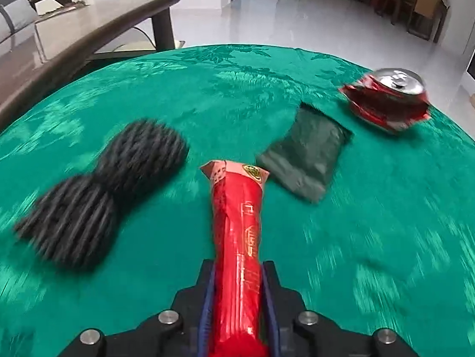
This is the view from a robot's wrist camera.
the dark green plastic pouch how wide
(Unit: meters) 0.047 m
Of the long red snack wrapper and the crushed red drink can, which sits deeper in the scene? The crushed red drink can
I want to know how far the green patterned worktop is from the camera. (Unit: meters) 0.147 m
